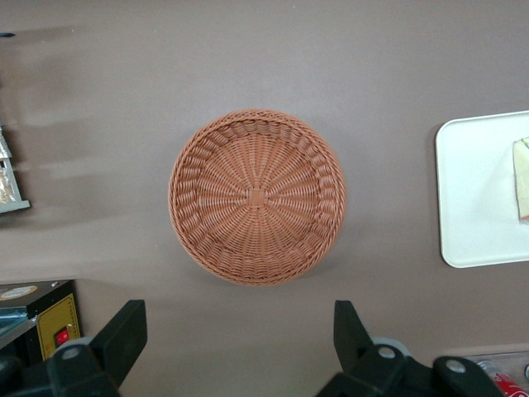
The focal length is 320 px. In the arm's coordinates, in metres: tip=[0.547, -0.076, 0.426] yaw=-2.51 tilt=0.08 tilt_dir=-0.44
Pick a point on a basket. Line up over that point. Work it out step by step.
Basket: pixel (257, 197)
Spot straight below the gripper: (267, 210)
Gap right in the image ≈ -0.017 m
Gap up in the image ≈ 0.024 m
Image right, in the arm's axes = (cos(yaw), sin(yaw)) = (cos(-2.51), sin(-2.51)) = (-0.807, -0.590)
Image up, in the arm's axes = (-sin(yaw), cos(yaw)) = (0.590, -0.807)
Move = gap right × image right + gap up × image up = -0.017 × (-0.807, -0.590) + 0.024 × (0.590, -0.807) = (0.028, -0.009) m
Goal = tip + move = (0.547, -0.076) + (0.028, -0.009) = (0.575, -0.085) m
Length of the move = √(0.028² + (-0.009)²) = 0.029 m
Lined up before the move (within 0.02 m)? 0.029 ≥ 0.02, so no
